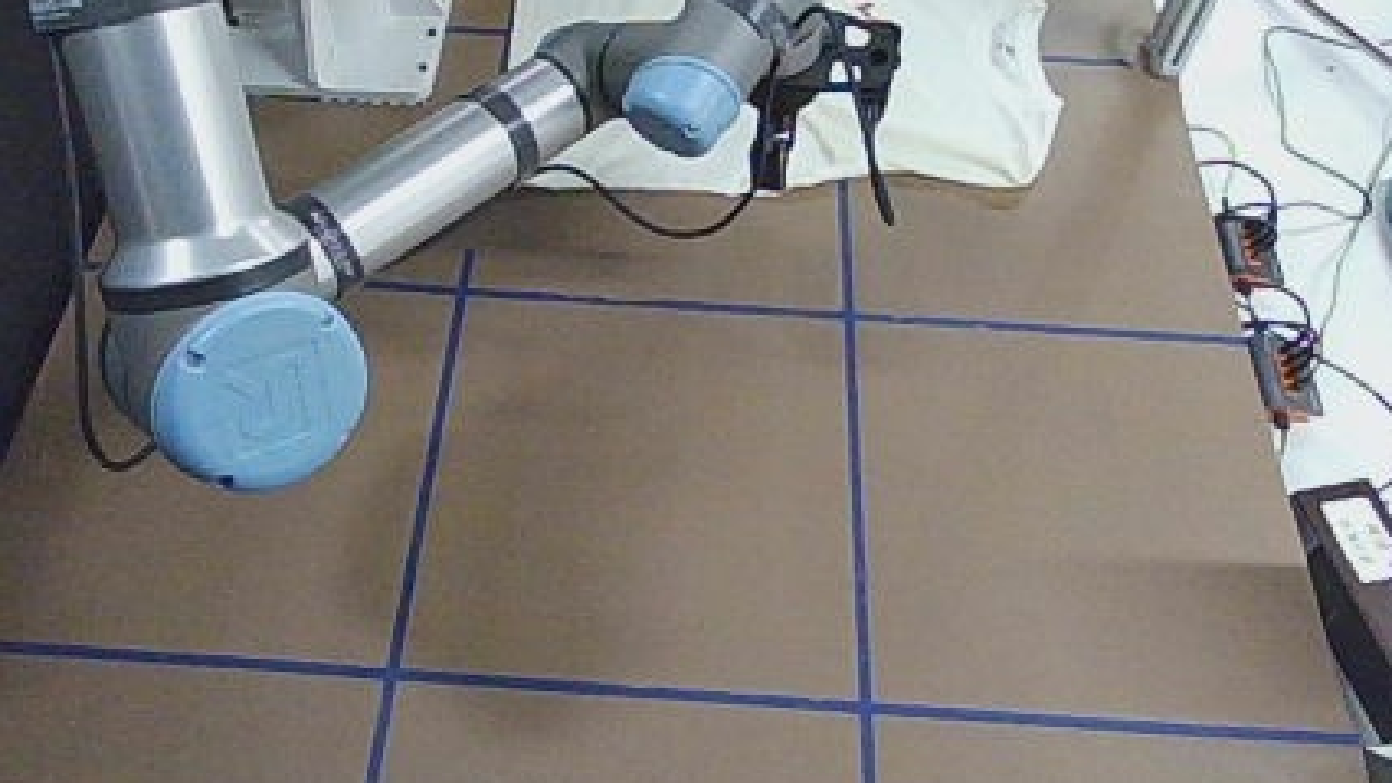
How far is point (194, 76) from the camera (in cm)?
62.4
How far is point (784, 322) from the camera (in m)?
1.232
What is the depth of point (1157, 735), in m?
0.991
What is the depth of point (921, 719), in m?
1.000
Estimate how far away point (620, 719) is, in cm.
99.9
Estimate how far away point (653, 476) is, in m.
1.129
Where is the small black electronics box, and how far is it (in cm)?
(1246, 240), 138.0 cm
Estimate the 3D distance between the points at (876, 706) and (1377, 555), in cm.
50.7
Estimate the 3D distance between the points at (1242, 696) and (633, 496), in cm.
54.1
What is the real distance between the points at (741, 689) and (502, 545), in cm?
24.6
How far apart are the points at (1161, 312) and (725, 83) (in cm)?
64.0
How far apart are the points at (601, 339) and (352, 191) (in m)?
0.422
